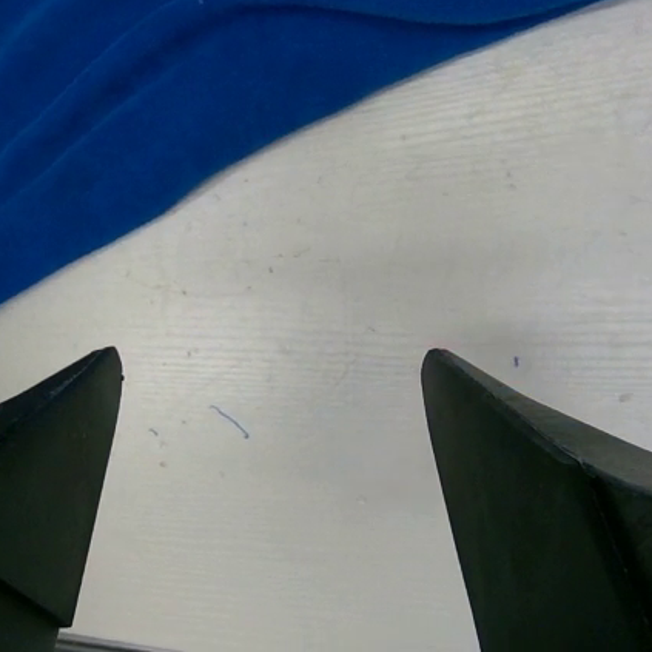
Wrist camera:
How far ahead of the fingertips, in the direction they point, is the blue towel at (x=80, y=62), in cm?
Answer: 18.5
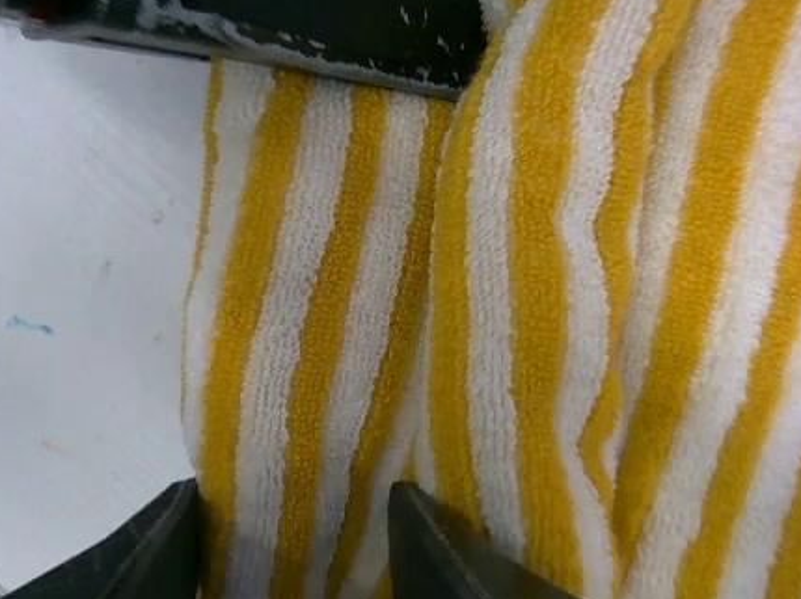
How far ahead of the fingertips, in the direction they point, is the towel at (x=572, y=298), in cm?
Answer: 1.3
